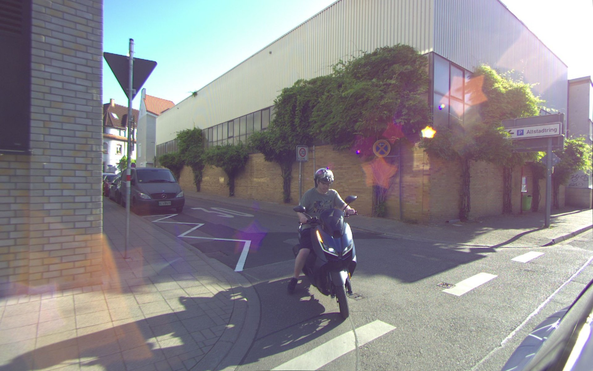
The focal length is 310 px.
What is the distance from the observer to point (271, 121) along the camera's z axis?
1546 centimetres

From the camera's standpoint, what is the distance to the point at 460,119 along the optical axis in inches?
434

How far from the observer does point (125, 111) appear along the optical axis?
62360mm

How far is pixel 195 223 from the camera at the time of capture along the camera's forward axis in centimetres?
975

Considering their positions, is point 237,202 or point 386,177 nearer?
point 386,177

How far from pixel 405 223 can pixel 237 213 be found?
642cm

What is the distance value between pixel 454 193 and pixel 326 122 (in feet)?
17.9

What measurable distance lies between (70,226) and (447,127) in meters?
10.4

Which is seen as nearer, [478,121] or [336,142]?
[478,121]

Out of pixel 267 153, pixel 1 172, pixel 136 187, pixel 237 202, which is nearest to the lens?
pixel 1 172

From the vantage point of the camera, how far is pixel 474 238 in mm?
8315

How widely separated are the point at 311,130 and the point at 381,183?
11.5 feet

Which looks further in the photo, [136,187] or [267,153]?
[267,153]

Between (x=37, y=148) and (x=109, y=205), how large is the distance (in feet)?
38.8

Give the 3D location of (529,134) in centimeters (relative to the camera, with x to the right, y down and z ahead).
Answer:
(844, -161, 1093)

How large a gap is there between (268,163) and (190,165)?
1242 centimetres

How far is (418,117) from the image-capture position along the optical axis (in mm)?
9496

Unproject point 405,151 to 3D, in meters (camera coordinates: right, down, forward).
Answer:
(3.93, -1.00, 10.63)

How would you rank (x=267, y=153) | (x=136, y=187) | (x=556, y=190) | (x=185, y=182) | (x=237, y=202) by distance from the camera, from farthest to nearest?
(x=185, y=182) → (x=556, y=190) → (x=237, y=202) → (x=267, y=153) → (x=136, y=187)

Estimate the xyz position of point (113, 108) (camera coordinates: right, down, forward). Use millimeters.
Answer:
(-34959, -13813, 59778)

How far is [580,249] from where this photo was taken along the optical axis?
7.14 m

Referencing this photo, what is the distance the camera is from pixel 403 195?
421 inches

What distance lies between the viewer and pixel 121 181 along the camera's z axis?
1442cm
